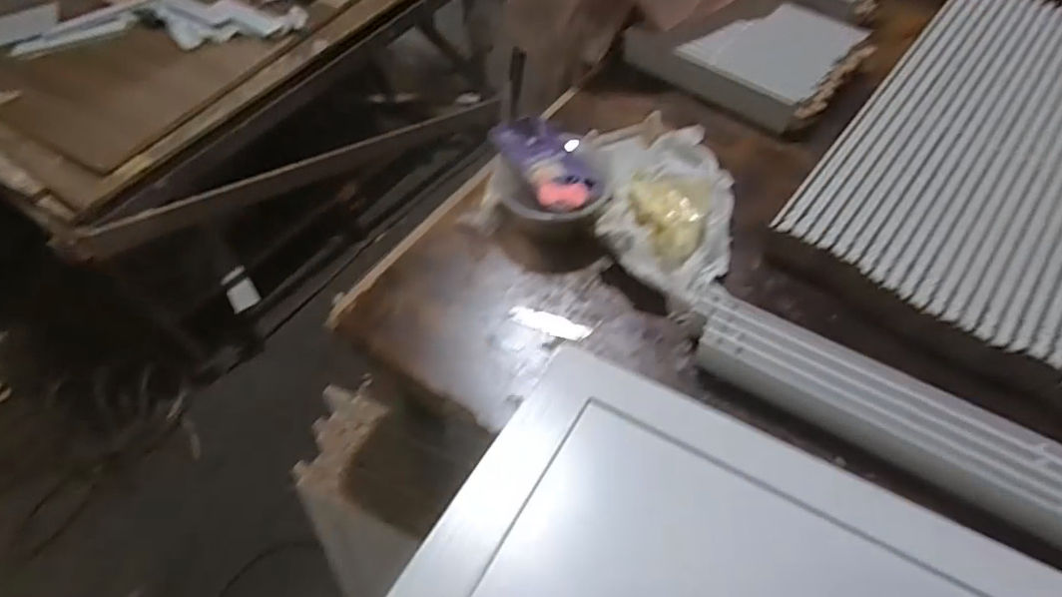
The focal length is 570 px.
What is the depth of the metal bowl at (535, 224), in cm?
73.6
